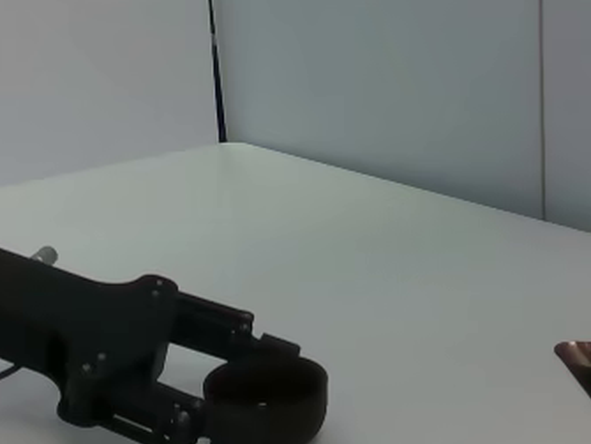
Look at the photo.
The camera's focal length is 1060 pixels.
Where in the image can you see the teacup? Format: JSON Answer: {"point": [263, 409]}
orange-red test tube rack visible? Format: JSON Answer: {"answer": false}
